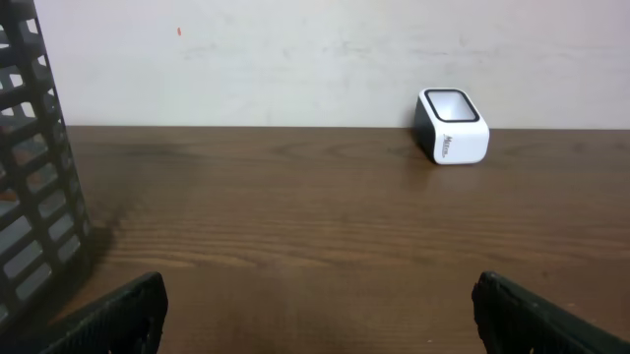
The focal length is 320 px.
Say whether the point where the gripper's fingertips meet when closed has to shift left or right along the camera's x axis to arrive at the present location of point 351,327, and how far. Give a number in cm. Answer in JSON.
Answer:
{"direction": "right", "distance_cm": 2.9}

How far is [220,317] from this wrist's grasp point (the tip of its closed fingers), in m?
0.211

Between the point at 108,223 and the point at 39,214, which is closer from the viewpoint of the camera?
the point at 39,214

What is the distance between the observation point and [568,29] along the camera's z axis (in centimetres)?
54.8

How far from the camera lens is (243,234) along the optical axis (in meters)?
0.359

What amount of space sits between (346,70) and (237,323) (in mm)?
451

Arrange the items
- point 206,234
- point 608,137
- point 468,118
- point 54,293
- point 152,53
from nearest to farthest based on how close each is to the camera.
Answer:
point 54,293 → point 206,234 → point 468,118 → point 152,53 → point 608,137

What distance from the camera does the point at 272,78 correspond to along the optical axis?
0.571m

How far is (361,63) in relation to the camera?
564mm

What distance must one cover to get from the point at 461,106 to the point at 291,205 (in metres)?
0.323

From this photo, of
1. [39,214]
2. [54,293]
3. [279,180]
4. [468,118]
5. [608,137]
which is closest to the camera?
[39,214]

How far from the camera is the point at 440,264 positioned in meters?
0.328

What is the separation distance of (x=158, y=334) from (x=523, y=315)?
97 millimetres

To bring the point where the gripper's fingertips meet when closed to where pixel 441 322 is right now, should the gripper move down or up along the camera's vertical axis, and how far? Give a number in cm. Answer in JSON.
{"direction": "down", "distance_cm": 9.0}

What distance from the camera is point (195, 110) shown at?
59.7cm

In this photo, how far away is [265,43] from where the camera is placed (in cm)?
54.1

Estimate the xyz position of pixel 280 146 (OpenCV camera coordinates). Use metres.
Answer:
(-0.065, -0.054, 0.547)

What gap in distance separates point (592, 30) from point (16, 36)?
0.775 m

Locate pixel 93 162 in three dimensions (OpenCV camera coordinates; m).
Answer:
(-0.346, -0.023, 0.487)

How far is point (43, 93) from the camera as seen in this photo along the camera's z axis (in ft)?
0.764

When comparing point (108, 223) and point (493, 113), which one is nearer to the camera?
point (108, 223)

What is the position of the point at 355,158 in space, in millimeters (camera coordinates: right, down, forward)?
(61, -31, 516)

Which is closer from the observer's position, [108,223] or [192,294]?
[192,294]

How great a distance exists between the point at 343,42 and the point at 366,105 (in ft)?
0.401

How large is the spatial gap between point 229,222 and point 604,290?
0.388 metres

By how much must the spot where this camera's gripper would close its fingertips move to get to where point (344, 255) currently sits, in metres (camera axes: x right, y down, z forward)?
(0.028, 0.048, 0.241)

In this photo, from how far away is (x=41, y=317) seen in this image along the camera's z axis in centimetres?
25.7
